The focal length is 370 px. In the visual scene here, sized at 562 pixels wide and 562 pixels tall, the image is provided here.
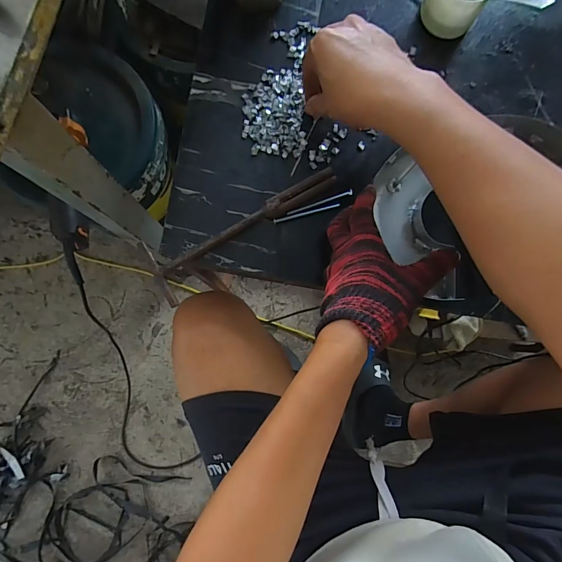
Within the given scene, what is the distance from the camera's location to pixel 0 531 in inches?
34.58

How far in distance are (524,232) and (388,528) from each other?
1.088 feet

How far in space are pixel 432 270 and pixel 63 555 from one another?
1100 mm

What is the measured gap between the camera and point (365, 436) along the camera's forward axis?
85.7 centimetres

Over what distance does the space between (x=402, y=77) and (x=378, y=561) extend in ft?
1.380

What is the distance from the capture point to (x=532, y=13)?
464 mm

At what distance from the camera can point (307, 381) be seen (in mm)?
301

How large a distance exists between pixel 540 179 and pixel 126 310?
0.943 meters

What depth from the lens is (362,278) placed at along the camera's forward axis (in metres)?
0.319

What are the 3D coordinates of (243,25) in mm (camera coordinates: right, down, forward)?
(-42, -290, 451)

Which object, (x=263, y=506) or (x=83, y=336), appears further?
(x=83, y=336)

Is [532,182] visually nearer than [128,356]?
Yes

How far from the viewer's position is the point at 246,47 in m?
0.448

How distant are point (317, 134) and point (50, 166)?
27.6 cm

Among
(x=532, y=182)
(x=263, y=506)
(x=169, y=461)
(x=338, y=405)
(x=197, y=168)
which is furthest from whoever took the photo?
(x=169, y=461)

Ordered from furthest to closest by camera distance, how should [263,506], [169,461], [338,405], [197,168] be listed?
1. [169,461]
2. [197,168]
3. [338,405]
4. [263,506]

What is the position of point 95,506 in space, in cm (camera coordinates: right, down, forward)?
(-46.2, 56.6, 89.6)

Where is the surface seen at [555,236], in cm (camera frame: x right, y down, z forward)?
(17.3, -2.7, 23.6)

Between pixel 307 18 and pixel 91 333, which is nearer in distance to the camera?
pixel 307 18

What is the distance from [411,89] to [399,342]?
77.7 centimetres

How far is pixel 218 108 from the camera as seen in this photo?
1.426ft

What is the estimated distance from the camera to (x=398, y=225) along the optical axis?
1.414 feet

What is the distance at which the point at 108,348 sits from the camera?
0.965 meters
